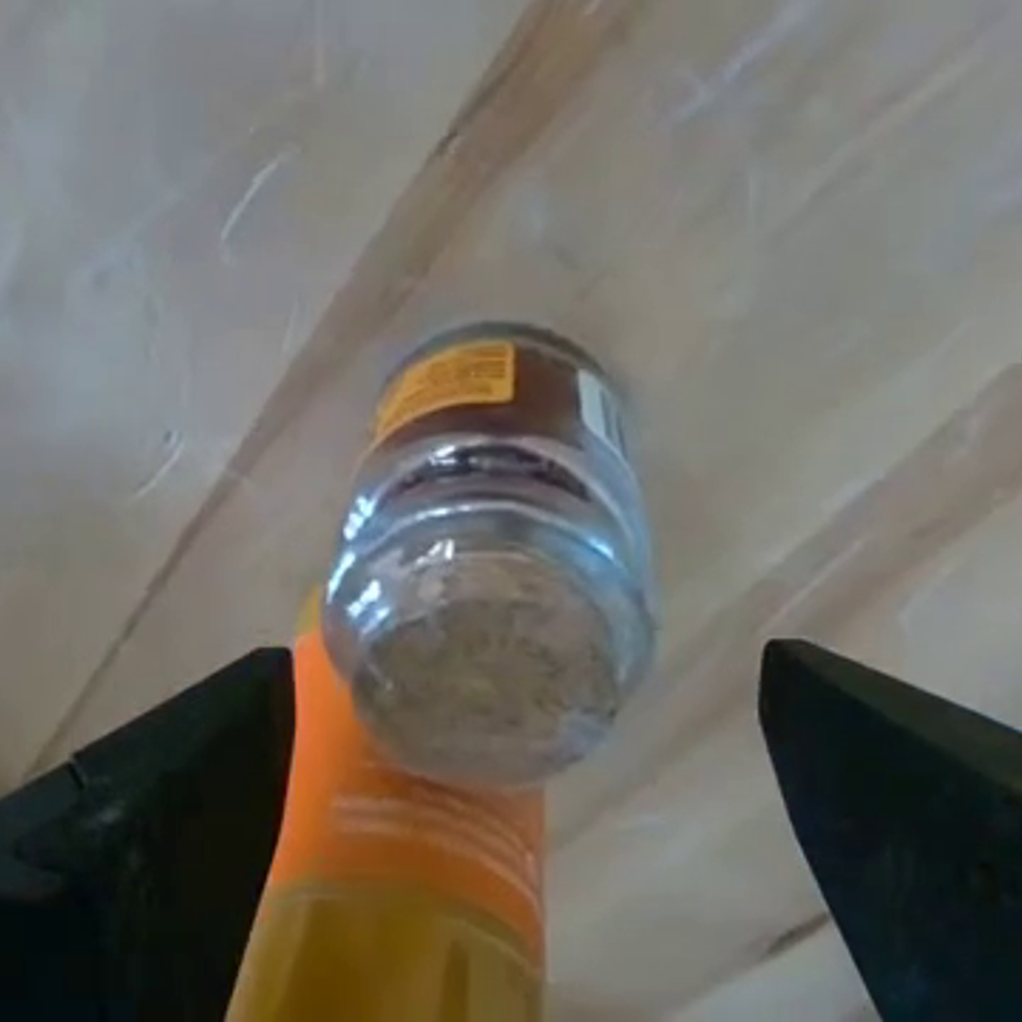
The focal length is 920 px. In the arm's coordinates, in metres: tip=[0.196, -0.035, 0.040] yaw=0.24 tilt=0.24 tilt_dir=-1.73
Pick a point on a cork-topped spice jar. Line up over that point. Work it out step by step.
Cork-topped spice jar: at (492, 572)
Where the gripper would land: (522, 678)
Gap right in the picture: about -0.004 m
Gap up in the picture: about 0.016 m
Picture right, in the arm's axes = (cos(yaw), sin(yaw)) = (cos(0.24), sin(0.24)) = (0.971, 0.238)
Picture up, in the arm's axes = (-sin(yaw), cos(yaw)) = (-0.238, 0.971)
Move = gap right * picture right + gap up * picture up = -0.004 * (0.971, 0.238) + 0.016 * (-0.238, 0.971) = (-0.008, 0.015) m
Goal = tip + move = (0.196, -0.035) + (-0.008, 0.015) = (0.188, -0.020) m
Length of the move = sqrt((-0.008)^2 + 0.015^2) = 0.017 m
Lined up before the move (within 0.02 m)? 0.017 < 0.02, so yes
